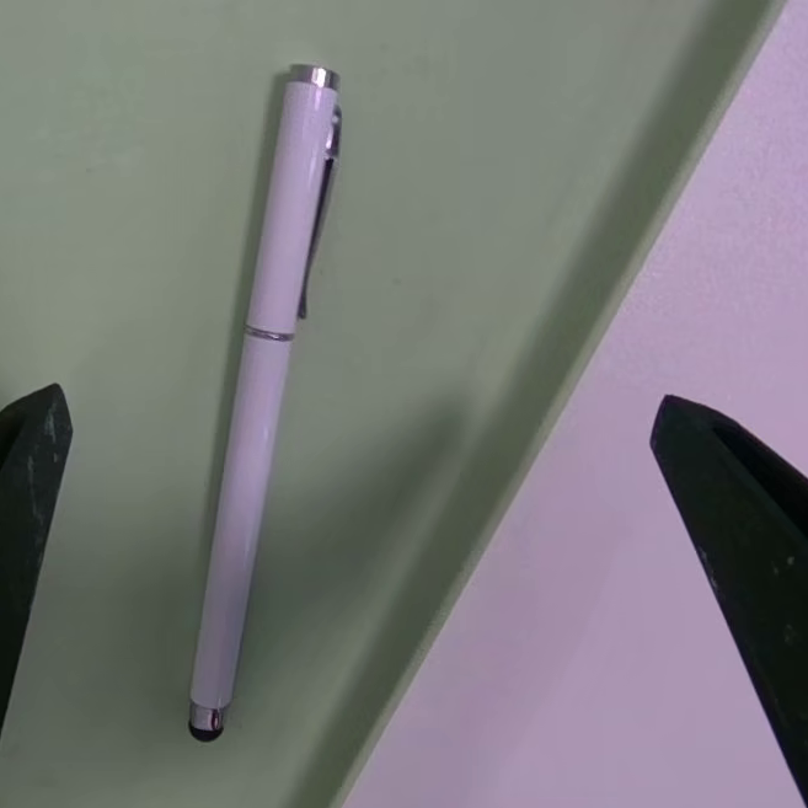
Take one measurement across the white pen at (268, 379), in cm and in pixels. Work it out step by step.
Actual span ≈ 13.6 cm
Opposite edges: (210, 739), (320, 67)
Span in the image = sqrt((320 - 210)^2 + (739 - 67)^2) = 681 px
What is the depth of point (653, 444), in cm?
12.2
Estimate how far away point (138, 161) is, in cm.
14.2
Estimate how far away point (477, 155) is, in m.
0.149
